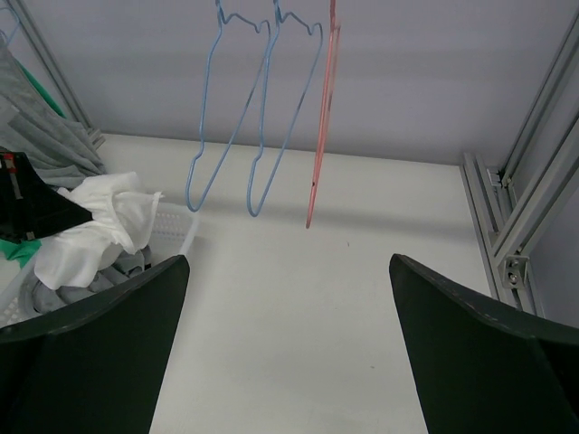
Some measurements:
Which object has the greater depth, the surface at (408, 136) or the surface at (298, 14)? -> The surface at (408, 136) lies farther out.
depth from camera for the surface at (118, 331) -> That's 92mm.
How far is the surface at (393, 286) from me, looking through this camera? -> The depth is 150mm.
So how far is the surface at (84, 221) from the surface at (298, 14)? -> That's roughly 566mm.
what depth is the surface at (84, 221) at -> It's roughly 449mm from the lens.
